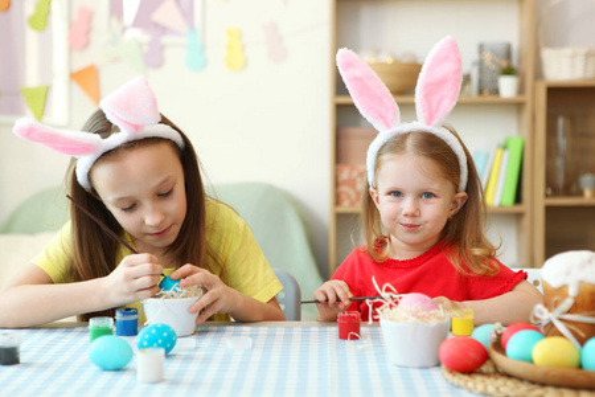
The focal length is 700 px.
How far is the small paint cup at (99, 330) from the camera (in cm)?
108.9
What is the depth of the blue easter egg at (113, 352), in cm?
92.2
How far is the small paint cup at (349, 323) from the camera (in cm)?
109.0
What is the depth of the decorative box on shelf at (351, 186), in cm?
294.5
